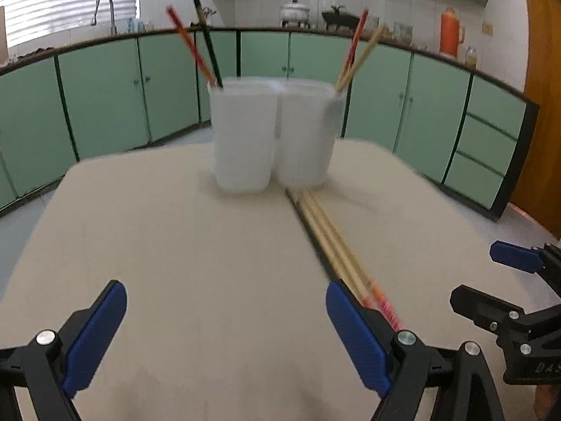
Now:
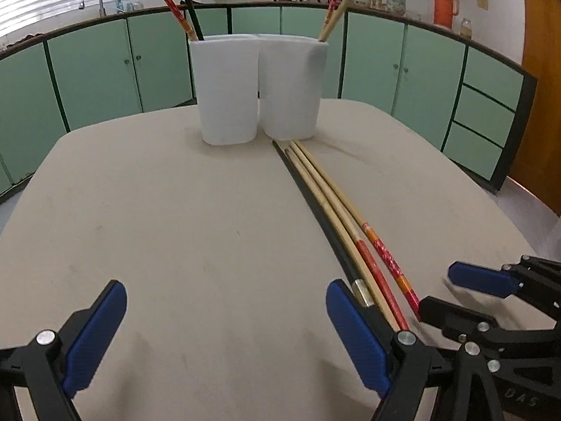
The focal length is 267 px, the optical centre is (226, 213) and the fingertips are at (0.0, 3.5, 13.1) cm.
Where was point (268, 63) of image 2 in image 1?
[284, 114]
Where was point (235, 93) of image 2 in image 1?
[252, 144]
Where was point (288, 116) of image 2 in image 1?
[301, 165]
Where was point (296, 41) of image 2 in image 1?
[313, 94]
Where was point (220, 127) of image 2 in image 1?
[235, 176]
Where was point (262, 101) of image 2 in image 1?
[276, 150]
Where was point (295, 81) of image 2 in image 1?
[310, 132]
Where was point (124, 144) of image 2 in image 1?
[139, 184]
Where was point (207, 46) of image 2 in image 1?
[228, 98]
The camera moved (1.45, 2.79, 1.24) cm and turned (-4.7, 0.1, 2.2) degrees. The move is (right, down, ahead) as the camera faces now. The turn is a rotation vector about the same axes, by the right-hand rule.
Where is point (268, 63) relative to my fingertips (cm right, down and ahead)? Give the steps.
Same point in image 1: (284, 114)
Lens distortion: too large to triangulate
Depth ~ 24.2 cm
Right of the camera ~ 4.3 cm
Down from the camera ~ -15.5 cm
From the fingertips = (right, down, depth) - fingertips = (4.3, -15.5, 24.2) - (0.0, 3.5, 13.1) = (4.3, -19.0, 11.1) cm
Would the fingertips close on that exact spot? no
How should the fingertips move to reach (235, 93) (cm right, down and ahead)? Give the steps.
Same point in image 1: (252, 144)
Lens distortion: too large to triangulate
Depth ~ 26.1 cm
Right of the camera ~ 0.9 cm
Down from the camera ~ -12.6 cm
From the fingertips = (right, down, depth) - fingertips = (0.9, -12.6, 26.1) - (0.0, 3.5, 13.1) = (0.9, -16.1, 13.0) cm
Would the fingertips close on that exact spot? no
